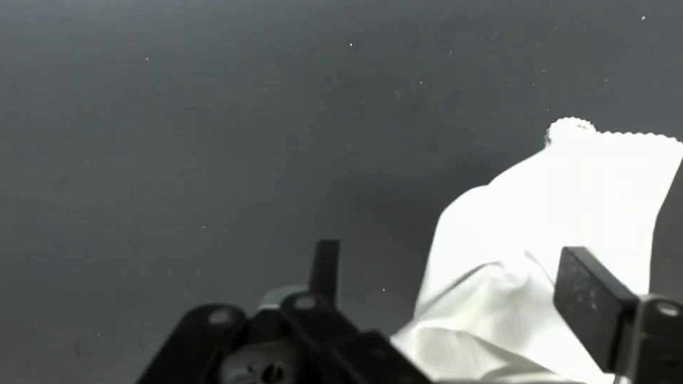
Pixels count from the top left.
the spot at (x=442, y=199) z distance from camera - 415 mm
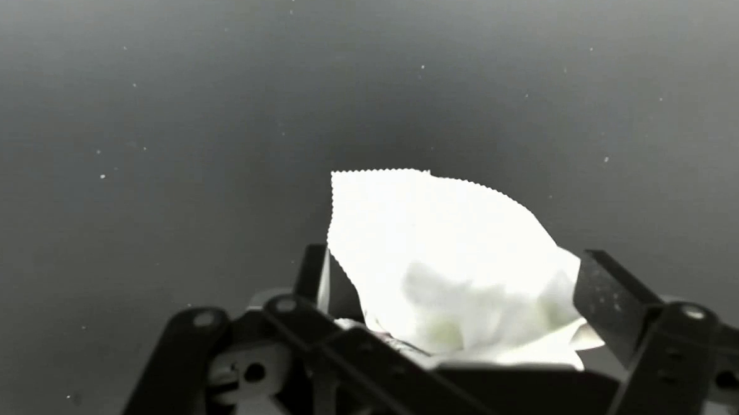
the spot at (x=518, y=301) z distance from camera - 202 mm
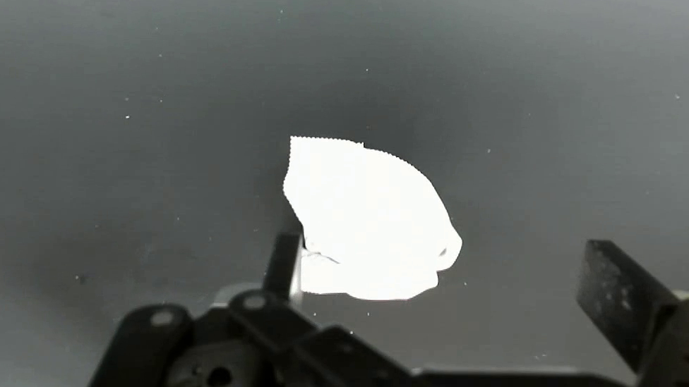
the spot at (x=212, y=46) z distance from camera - 356 mm
